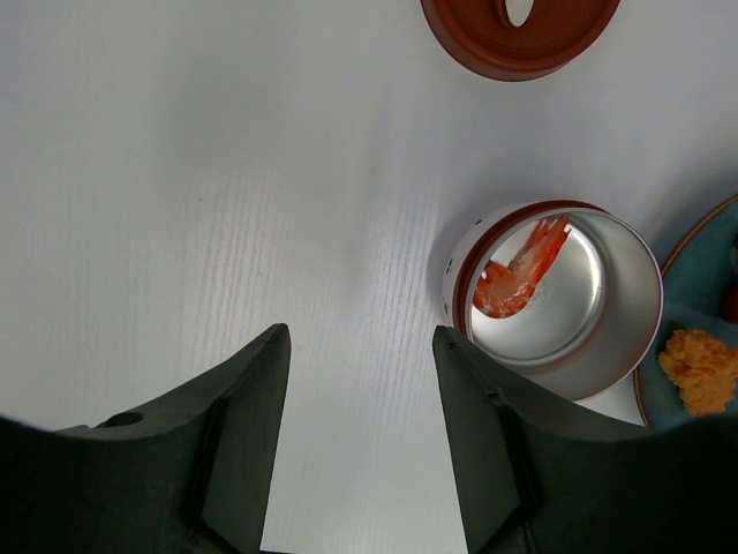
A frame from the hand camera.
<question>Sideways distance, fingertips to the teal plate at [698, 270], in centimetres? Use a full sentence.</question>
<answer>The side-to-side move that centers the gripper on the teal plate is 21.1 centimeters to the right.</answer>
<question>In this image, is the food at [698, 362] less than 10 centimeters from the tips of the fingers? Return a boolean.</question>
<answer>False</answer>
